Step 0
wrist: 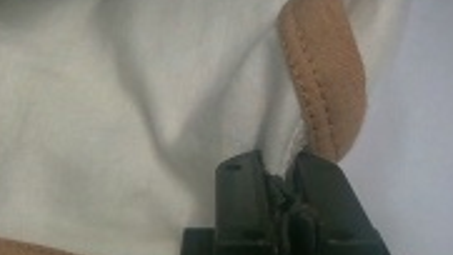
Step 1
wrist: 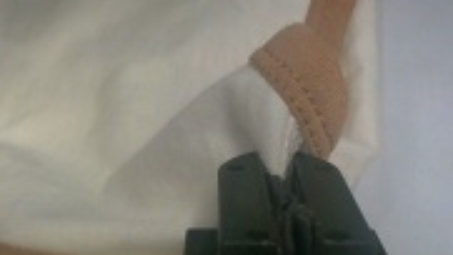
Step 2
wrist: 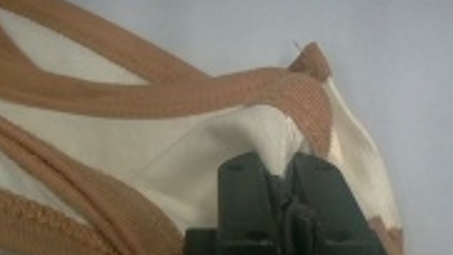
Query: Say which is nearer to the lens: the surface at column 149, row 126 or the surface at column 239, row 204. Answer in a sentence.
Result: It's the surface at column 239, row 204.
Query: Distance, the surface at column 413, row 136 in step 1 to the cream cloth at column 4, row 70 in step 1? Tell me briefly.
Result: roughly 117 millimetres
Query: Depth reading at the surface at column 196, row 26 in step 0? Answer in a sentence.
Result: I'd say 128 millimetres.
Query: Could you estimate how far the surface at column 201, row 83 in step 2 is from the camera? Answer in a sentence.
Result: The surface at column 201, row 83 in step 2 sits about 168 millimetres away.
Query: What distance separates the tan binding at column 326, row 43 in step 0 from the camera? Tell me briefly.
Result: Somewhere near 118 millimetres.
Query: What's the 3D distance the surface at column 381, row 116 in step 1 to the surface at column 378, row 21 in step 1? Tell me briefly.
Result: ~31 millimetres
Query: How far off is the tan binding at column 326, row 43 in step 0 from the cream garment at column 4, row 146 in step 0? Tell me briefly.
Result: Approximately 70 millimetres.
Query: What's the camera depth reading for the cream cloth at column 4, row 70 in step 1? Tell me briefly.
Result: 159 millimetres, roughly.
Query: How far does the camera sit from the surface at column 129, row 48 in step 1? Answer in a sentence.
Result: The surface at column 129, row 48 in step 1 sits about 152 millimetres away.
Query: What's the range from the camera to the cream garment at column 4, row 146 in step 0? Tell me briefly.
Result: 108 millimetres from the camera.
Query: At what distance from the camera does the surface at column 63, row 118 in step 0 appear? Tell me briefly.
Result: 112 millimetres or so.
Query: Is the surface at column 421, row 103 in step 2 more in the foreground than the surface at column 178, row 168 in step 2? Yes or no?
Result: no
